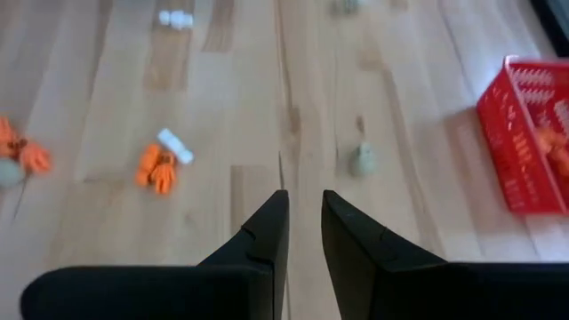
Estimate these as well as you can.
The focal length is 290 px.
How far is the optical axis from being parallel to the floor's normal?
about 23 degrees
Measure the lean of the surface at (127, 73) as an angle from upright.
about 90 degrees
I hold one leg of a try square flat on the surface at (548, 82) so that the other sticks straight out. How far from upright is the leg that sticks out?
about 79 degrees
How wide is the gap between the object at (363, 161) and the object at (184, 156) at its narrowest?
about 5.6 inches
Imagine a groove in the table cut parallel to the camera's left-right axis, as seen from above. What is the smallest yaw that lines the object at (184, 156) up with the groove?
about 42 degrees
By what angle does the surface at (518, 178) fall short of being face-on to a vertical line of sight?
about 80 degrees
